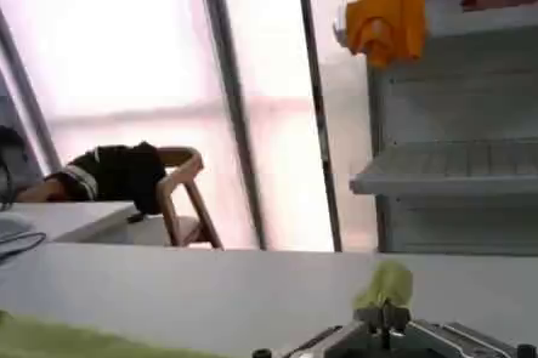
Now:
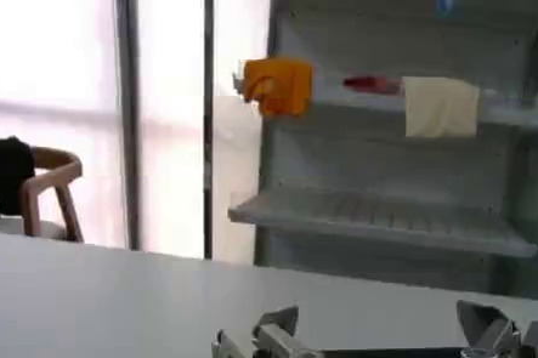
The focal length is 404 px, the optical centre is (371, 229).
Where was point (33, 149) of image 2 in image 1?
[160, 151]
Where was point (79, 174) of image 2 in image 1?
[201, 167]
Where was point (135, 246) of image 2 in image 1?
[261, 229]
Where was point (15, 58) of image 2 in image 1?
[131, 67]
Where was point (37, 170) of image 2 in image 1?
[166, 170]
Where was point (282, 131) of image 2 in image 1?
[394, 83]
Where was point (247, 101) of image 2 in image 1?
[353, 54]
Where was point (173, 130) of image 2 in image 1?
[276, 106]
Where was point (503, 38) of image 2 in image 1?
out of view
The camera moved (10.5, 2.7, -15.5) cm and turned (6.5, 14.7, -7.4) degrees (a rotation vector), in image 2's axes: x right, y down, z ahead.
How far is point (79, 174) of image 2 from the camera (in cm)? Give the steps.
Match in image 1: (201, 167)
Lens distortion: small
With the camera's turn undone = (201, 167) rotated by (-6.5, -14.7, 7.4) degrees = (74, 176)
Disparity in x = 74 − 79 = -5 px, too small to triangulate
Estimated depth ≈ 156.5 cm
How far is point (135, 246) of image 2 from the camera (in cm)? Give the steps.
Match in image 1: (261, 229)
Lens distortion: small
With the camera's turn undone = (261, 229) rotated by (-6.5, -14.7, 7.4) degrees = (136, 255)
Disparity in y = 255 − 246 = 9 px, too small to triangulate
Estimated depth ≈ 191.8 cm
